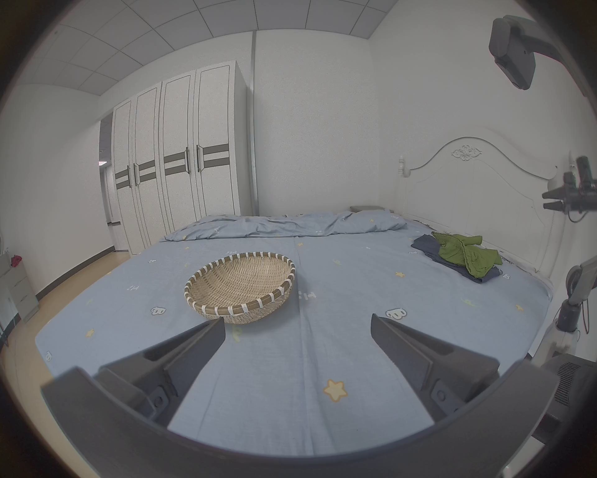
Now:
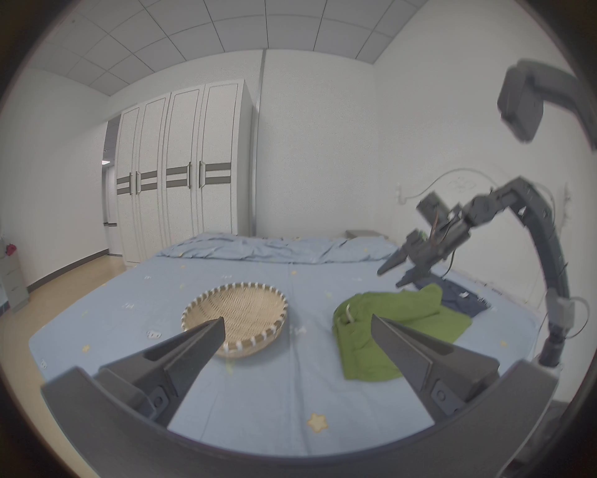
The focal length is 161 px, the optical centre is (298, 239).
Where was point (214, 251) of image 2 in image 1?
[217, 231]
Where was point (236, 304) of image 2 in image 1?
[242, 275]
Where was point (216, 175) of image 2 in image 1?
[214, 158]
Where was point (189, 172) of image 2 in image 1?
[187, 157]
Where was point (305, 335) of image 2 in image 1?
[315, 300]
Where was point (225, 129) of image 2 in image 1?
[220, 111]
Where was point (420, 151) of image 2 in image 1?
[422, 121]
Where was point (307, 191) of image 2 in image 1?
[308, 169]
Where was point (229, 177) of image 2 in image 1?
[227, 159]
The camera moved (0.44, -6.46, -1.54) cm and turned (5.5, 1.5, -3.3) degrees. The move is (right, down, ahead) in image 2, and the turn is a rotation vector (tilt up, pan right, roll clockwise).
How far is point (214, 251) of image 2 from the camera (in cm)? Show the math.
Match in image 1: (217, 231)
Lens distortion: too large to triangulate
Depth: about 91.7 cm
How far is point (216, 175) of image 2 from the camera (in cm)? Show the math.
Match in image 1: (214, 158)
Lens distortion: too large to triangulate
Depth: about 127.6 cm
